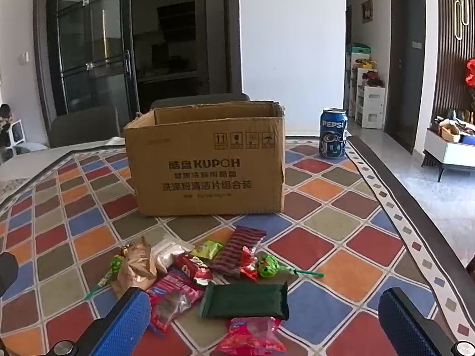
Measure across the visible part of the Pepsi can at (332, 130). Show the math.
Actual size ~ 11.3 cm
Endpoints: (331, 158), (334, 108)
Size in the image = sqrt((334 - 331)**2 + (158 - 108)**2) = 50 px
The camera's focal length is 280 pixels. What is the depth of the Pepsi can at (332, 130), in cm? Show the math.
Depth = focal length * actual size / size in the image = 280 * 11.3 / 50 = 63.3 cm
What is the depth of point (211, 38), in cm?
150.9
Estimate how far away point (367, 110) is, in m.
3.44
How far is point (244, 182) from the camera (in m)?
0.39
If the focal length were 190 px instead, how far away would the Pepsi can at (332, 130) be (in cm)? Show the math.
Depth = focal length * actual size / size in the image = 190 * 11.3 / 50 = 42.9 cm
